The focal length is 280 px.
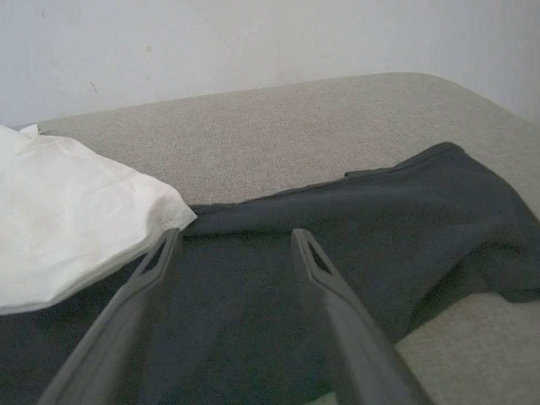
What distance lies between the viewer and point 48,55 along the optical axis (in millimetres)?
424

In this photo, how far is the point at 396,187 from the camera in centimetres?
19.4

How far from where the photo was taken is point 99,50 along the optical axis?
435 millimetres

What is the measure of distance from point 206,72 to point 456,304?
1.612ft

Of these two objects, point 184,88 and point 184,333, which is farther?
point 184,88

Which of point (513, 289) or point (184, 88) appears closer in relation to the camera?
point (513, 289)

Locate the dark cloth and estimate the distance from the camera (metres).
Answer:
(386, 224), 0.170 metres

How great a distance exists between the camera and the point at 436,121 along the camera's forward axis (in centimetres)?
27.9

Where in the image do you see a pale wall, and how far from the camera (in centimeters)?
[217, 39], 45.5 centimeters

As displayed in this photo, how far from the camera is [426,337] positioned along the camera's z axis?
0.440 feet

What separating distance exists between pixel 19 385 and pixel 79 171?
0.427 feet

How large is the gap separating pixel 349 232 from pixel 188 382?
114mm

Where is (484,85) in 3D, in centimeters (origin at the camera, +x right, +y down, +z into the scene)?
(42.8, -23.4, 59.0)

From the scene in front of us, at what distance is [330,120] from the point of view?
28.0cm

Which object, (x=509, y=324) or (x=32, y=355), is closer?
(x=32, y=355)

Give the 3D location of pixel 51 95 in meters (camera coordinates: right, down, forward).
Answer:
(-0.409, -0.202, 0.468)

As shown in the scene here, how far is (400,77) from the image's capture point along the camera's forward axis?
380 mm

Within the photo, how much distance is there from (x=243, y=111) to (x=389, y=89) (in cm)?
17.8

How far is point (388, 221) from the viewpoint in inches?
6.72
